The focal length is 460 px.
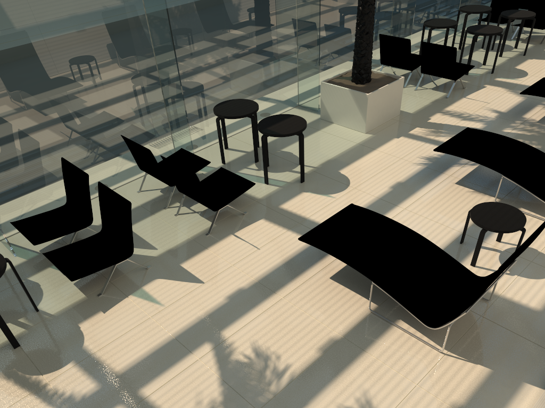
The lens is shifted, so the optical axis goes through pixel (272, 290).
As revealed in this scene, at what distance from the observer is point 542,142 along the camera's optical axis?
7.18 metres

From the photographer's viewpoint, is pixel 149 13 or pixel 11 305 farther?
pixel 149 13

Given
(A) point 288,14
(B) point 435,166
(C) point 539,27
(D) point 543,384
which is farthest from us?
(C) point 539,27

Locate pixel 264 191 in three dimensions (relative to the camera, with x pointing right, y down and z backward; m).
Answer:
(-0.11, -1.40, -6.58)

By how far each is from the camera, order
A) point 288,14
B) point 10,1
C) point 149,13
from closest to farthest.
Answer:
point 10,1 < point 149,13 < point 288,14

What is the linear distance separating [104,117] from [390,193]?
158 inches

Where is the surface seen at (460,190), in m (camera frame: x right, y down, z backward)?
(2.56, -1.36, -6.31)

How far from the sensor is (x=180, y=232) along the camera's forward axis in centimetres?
595

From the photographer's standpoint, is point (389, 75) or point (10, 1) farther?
point (389, 75)

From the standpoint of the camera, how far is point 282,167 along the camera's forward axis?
7067mm

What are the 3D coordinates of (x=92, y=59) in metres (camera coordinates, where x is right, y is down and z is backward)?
(-2.25, -2.90, -5.82)

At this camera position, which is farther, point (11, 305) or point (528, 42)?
point (528, 42)

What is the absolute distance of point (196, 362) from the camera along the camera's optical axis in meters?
4.37

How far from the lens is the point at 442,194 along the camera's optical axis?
6.25m

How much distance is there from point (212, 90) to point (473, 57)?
6.50m

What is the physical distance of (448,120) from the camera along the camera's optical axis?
7.96 metres

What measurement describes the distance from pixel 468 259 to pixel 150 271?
364 centimetres

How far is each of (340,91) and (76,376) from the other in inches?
239

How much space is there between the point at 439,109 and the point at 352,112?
1806mm

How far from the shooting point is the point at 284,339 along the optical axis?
4512 mm

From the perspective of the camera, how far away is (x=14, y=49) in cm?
519

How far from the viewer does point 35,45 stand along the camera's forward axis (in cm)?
532

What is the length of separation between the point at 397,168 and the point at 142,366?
4.68m
